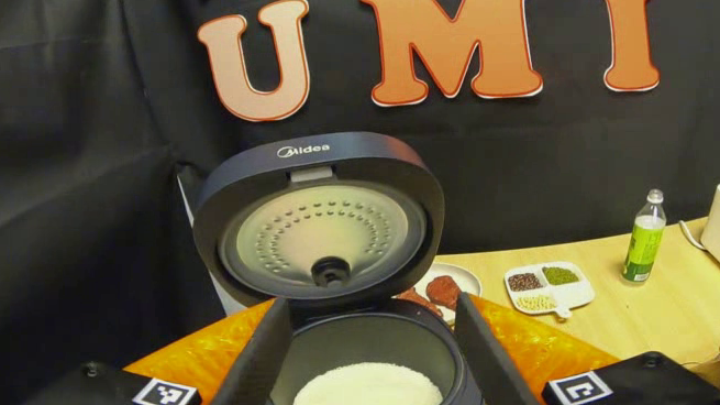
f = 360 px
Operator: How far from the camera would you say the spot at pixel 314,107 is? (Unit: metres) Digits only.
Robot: 0.735
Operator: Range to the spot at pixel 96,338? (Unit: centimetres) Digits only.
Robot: 59.8
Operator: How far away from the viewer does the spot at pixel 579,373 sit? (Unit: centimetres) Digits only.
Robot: 7.7
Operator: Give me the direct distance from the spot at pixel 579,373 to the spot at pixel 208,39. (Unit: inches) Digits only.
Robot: 36.8
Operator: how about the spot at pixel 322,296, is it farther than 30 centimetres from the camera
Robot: Yes.
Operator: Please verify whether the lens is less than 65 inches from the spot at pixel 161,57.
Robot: Yes.
